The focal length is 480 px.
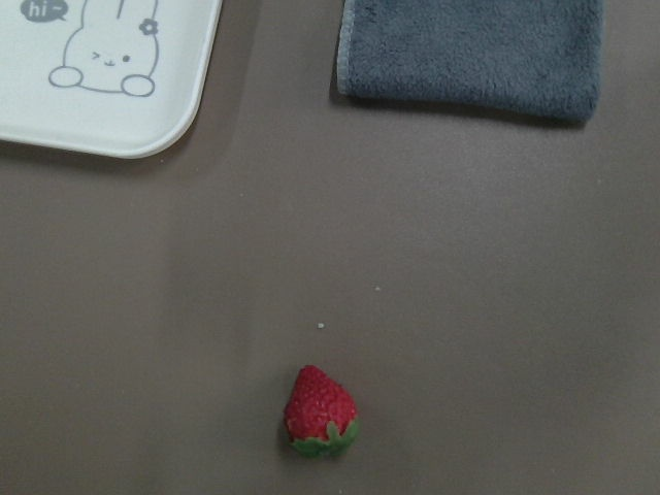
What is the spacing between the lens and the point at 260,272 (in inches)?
9.07

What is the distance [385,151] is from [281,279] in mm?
81

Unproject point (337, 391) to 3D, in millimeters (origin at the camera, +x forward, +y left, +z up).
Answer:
(200, -3, -61)

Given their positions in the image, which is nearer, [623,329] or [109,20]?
[623,329]

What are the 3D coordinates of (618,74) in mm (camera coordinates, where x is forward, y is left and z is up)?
(229, -139, 83)

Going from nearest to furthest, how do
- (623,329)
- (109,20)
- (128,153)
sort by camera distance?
(623,329) < (128,153) < (109,20)

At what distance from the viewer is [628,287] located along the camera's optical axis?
0.21 m

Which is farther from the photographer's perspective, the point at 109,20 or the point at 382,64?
the point at 109,20

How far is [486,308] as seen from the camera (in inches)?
8.60

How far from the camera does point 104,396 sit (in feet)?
0.75

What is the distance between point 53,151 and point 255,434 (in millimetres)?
179

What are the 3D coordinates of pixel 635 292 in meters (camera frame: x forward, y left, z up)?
(0.214, -0.137, -0.021)

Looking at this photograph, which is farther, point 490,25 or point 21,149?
point 21,149

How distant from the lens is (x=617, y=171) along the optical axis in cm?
22.3

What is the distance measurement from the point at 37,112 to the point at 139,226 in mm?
86

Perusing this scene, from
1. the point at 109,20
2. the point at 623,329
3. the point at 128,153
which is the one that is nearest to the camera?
the point at 623,329

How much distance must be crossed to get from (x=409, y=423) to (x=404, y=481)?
0.03m

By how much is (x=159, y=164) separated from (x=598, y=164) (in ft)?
0.70

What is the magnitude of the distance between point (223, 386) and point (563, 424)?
0.504 ft

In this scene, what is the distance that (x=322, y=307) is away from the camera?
225 mm

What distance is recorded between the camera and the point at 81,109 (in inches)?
9.85

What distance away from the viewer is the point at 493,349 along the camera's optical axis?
21.6cm

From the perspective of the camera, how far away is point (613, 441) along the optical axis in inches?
8.09
